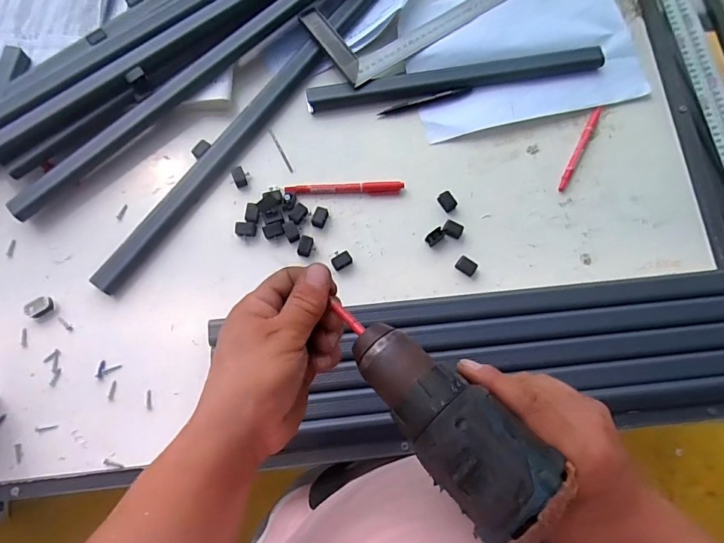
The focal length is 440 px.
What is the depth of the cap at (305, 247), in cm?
50.7
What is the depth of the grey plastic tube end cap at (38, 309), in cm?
48.1
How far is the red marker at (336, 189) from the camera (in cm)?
52.4
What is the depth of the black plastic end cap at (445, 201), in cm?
52.4
